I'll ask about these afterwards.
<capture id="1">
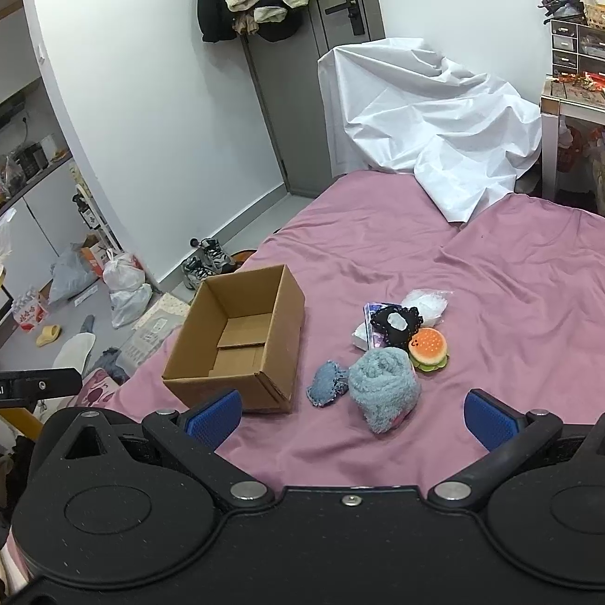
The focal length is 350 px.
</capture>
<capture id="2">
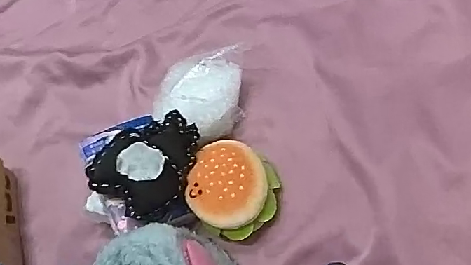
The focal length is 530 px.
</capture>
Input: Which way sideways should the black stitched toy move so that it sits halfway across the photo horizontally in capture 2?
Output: right
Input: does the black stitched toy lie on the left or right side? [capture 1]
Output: right
